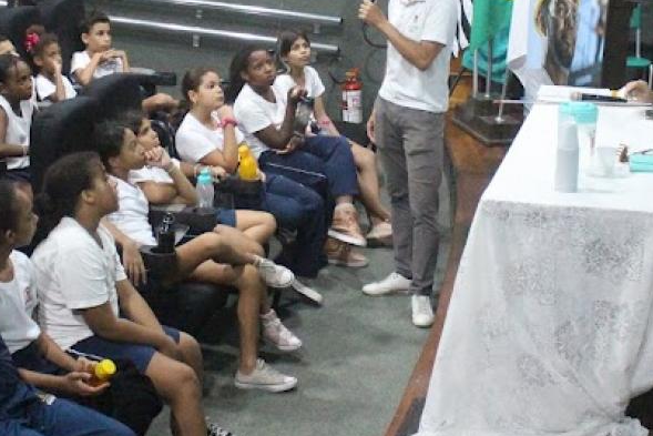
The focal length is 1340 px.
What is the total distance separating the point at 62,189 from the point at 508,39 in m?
3.59

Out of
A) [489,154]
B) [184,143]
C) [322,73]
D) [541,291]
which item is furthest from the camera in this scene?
[322,73]

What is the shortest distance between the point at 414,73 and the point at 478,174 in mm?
1021

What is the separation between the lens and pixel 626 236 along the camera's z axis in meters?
3.16

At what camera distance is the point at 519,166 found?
139 inches

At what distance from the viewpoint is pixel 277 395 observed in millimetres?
4322

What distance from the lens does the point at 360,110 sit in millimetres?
7667

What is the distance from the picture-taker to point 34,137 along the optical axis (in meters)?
4.22

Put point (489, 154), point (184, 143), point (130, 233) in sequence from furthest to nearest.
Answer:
point (489, 154)
point (184, 143)
point (130, 233)

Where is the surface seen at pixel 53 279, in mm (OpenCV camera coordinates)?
(-708, 157, 3488)

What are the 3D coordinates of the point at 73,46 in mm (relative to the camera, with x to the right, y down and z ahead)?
(-1175, -798, 6176)

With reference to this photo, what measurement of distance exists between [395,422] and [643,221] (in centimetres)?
84

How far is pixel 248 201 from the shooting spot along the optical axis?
489cm

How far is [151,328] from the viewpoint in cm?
366

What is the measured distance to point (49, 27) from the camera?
592 cm

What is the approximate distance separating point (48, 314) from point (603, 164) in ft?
4.91

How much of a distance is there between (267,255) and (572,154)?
179 centimetres

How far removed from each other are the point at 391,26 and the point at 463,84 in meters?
2.64

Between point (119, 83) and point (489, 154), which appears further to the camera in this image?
point (489, 154)

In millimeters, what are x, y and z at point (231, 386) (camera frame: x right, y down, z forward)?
(-306, 538, 4345)

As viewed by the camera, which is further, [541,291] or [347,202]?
[347,202]

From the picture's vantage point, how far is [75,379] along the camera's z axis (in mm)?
3326

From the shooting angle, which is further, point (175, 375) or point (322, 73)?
point (322, 73)
